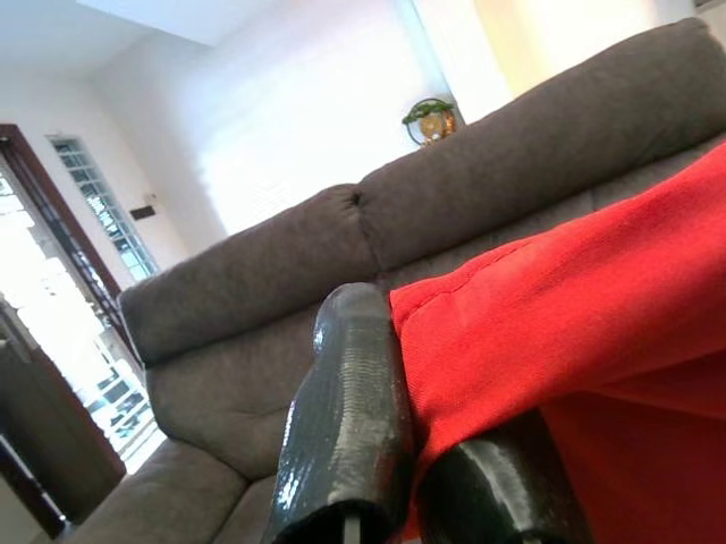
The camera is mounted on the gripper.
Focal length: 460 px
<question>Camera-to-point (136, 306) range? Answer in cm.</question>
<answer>Close to 108.9cm.</answer>
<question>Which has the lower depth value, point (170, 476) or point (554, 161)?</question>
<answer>Point (554, 161) sits closer.</answer>
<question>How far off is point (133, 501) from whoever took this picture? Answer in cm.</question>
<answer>90.5cm.</answer>
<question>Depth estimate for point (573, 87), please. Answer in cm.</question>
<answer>I'd estimate 83.3cm.</answer>
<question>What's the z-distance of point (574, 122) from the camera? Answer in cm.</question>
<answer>Depth: 82.0cm.</answer>
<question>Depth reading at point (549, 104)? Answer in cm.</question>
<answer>83.5cm.</answer>
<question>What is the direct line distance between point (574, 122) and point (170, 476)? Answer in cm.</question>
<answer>It comes to 105.9cm.</answer>
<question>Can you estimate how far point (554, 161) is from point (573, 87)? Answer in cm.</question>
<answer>About 14.0cm, straight-line.</answer>
